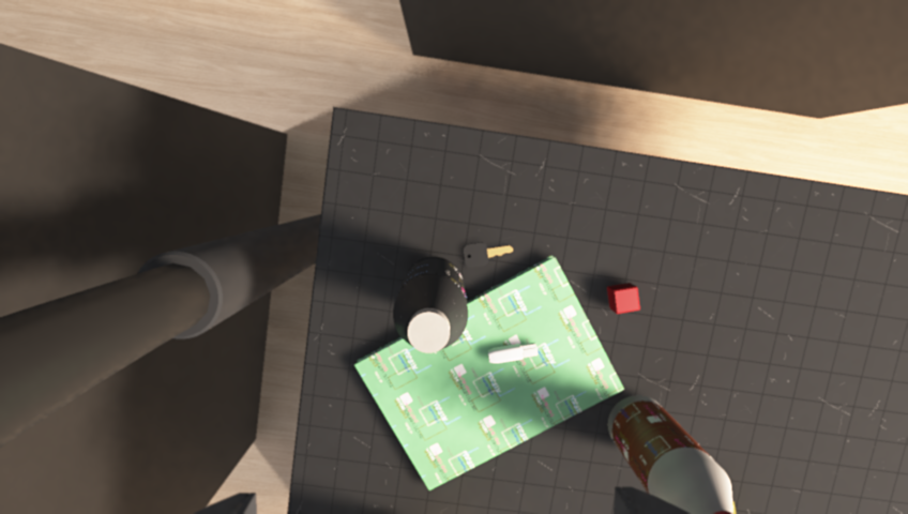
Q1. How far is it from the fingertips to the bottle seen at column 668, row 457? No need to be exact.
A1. 37 centimeters

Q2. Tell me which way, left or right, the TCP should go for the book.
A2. Right

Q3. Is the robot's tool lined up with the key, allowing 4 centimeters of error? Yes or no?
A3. No

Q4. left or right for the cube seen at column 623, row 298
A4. Right

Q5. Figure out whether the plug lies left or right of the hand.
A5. Right

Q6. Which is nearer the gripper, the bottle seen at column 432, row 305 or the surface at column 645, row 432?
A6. The bottle seen at column 432, row 305

